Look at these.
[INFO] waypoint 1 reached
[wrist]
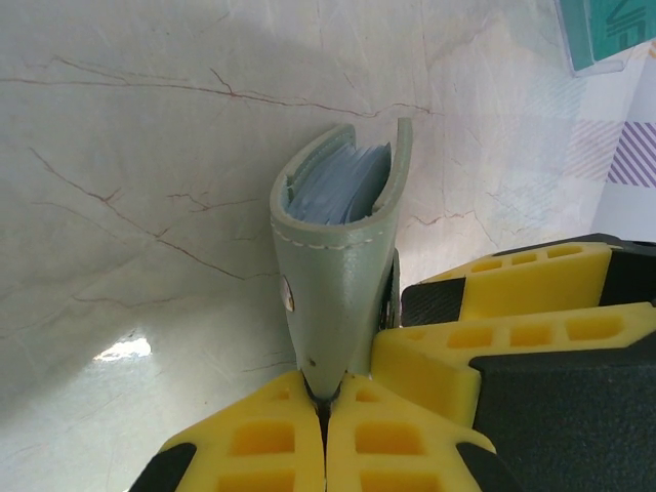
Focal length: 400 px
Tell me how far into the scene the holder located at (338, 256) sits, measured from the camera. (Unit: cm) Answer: 7.2
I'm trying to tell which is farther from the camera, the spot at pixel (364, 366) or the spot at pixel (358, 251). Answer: spot at pixel (364, 366)
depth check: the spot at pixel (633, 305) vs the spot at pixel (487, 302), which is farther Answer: spot at pixel (487, 302)
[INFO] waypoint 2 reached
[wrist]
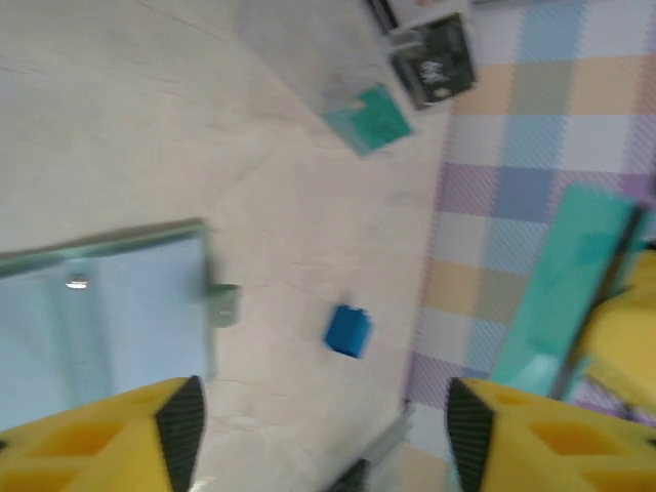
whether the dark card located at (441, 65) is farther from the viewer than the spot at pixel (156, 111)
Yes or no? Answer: yes
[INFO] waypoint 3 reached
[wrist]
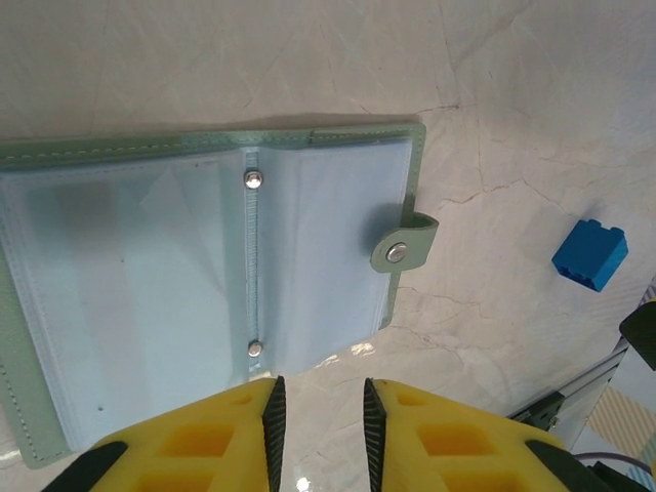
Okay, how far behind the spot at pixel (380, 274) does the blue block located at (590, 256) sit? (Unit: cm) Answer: 11.5
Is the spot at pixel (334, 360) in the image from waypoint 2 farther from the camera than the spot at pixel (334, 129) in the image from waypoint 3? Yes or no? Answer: yes
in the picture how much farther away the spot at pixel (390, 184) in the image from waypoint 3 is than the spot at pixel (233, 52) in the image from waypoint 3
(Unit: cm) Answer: 4.0
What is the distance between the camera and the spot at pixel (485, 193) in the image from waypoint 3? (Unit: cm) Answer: 21.8
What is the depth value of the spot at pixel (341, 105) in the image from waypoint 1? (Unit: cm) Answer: 12.9
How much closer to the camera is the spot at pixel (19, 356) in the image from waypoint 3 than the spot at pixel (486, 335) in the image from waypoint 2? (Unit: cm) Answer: 56.0
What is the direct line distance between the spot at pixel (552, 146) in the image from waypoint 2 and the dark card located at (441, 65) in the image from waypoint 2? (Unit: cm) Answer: 42.0
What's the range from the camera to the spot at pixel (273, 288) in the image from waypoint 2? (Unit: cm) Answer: 31.0
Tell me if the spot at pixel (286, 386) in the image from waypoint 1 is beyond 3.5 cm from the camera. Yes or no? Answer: yes
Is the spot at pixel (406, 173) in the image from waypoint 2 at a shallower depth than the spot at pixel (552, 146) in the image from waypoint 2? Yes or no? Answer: yes
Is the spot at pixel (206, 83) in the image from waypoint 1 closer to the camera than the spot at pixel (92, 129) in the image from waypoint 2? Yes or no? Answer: yes
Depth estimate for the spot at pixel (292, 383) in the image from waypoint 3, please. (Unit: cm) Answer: 19.5
